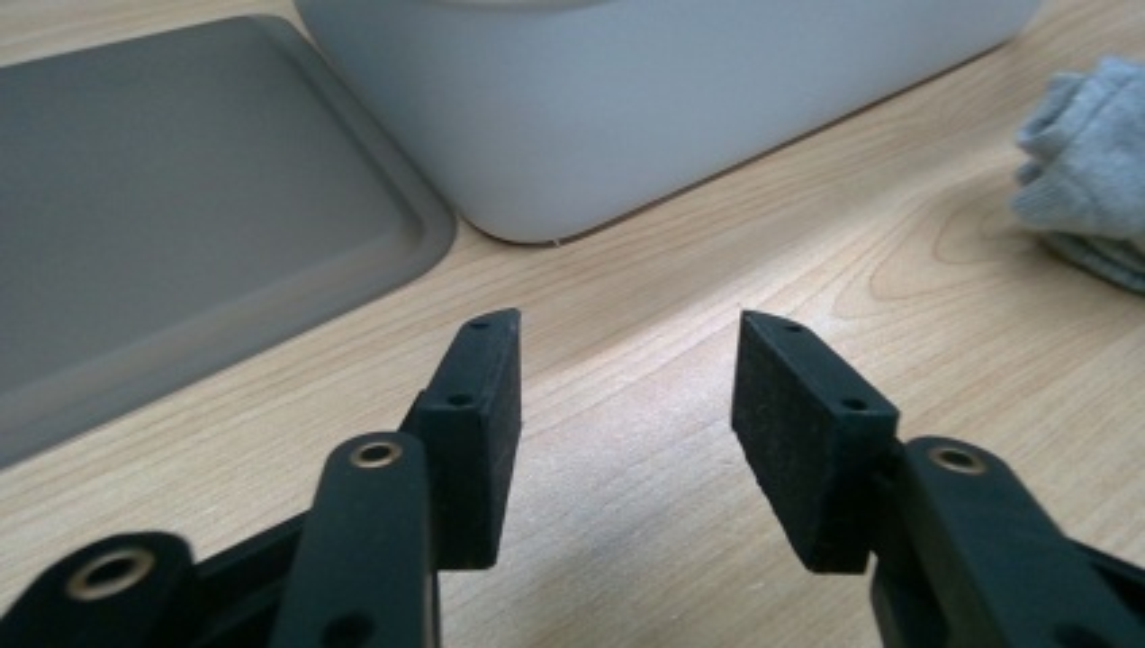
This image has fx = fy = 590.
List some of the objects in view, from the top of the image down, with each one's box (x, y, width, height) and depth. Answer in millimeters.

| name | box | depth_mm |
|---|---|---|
| gray plastic tray | [0, 16, 456, 451] | 201 |
| gray cloth | [1013, 57, 132, 235] | 152 |

